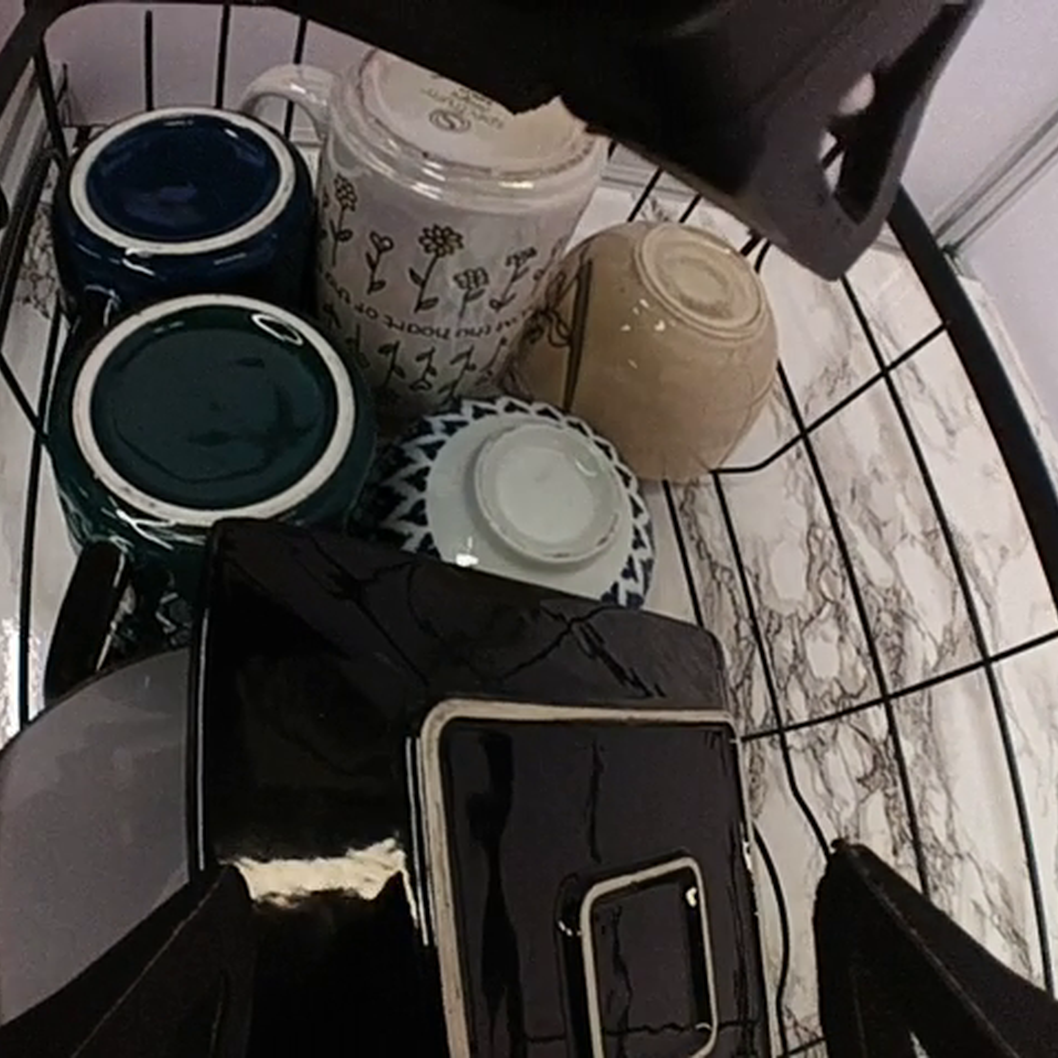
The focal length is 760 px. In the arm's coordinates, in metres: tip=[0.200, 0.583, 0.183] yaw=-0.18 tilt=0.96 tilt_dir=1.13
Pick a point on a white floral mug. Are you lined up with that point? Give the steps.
White floral mug: pixel (455, 197)
Spot straight below the gripper: (458, 901)
Error right in the picture ≈ -0.007 m
Error up in the picture ≈ 0.168 m
Picture right, in the arm's axes = (cos(yaw), sin(yaw)) = (cos(-0.18), sin(-0.18)) = (0.984, -0.179)
Picture up, in the arm's axes = (-sin(yaw), cos(yaw)) = (0.179, 0.984)
Move = error right × picture right + error up × picture up = -0.007 × (0.984, -0.179) + 0.168 × (0.179, 0.984) = (0.023, 0.167) m
New position = tip + move = (0.200, 0.583) + (0.023, 0.167) = (0.223, 0.750) m
Distance to move = √(0.023² + 0.167²) = 0.169 m
Lined up (within 0.02 m)? 0.169 ≥ 0.02, so no
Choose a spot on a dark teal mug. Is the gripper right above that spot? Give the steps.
Dark teal mug: pixel (210, 408)
Spot straight below the gripper: (458, 901)
Error right in the picture ≈ -0.058 m
Error up in the picture ≈ 0.106 m
Picture right, in the arm's axes = (cos(yaw), sin(yaw)) = (cos(-0.18), sin(-0.18)) = (0.984, -0.179)
Picture up, in the arm's axes = (-sin(yaw), cos(yaw)) = (0.179, 0.984)
Move = error right × picture right + error up × picture up = -0.058 × (0.984, -0.179) + 0.106 × (0.179, 0.984) = (-0.038, 0.115) m
New position = tip + move = (0.200, 0.583) + (-0.038, 0.115) = (0.162, 0.698) m
Distance to move = √((-0.038)² + 0.115²) = 0.121 m
Lined up (within 0.02 m)? 0.121 ≥ 0.02, so no
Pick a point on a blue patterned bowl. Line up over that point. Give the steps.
Blue patterned bowl: pixel (503, 486)
Spot straight below the gripper: (458, 901)
Error right in the picture ≈ 0.028 m
Error up in the picture ≈ 0.119 m
Picture right, in the arm's axes = (cos(yaw), sin(yaw)) = (cos(-0.18), sin(-0.18)) = (0.984, -0.179)
Picture up, in the arm's axes = (-sin(yaw), cos(yaw)) = (0.179, 0.984)
Move = error right × picture right + error up × picture up = 0.028 × (0.984, -0.179) + 0.119 × (0.179, 0.984) = (0.049, 0.112) m
New position = tip + move = (0.200, 0.583) + (0.049, 0.112) = (0.249, 0.695) m
Distance to move = √(0.049² + 0.112²) = 0.122 m
Already lined up (within 0.02 m)? 0.122 ≥ 0.02, so no
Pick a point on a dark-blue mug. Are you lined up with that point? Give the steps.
Dark-blue mug: pixel (190, 199)
Spot straight below the gripper: (458, 901)
Error right in the picture ≈ -0.082 m
Error up in the picture ≈ 0.180 m
Picture right, in the arm's axes = (cos(yaw), sin(yaw)) = (cos(-0.18), sin(-0.18)) = (0.984, -0.179)
Picture up, in the arm's axes = (-sin(yaw), cos(yaw)) = (0.179, 0.984)
Move = error right × picture right + error up × picture up = -0.082 × (0.984, -0.179) + 0.180 × (0.179, 0.984) = (-0.048, 0.192) m
New position = tip + move = (0.200, 0.583) + (-0.048, 0.192) = (0.152, 0.775) m
Distance to move = √((-0.048)² + 0.192²) = 0.198 m
Lined up (within 0.02 m)? 0.198 ≥ 0.02, so no
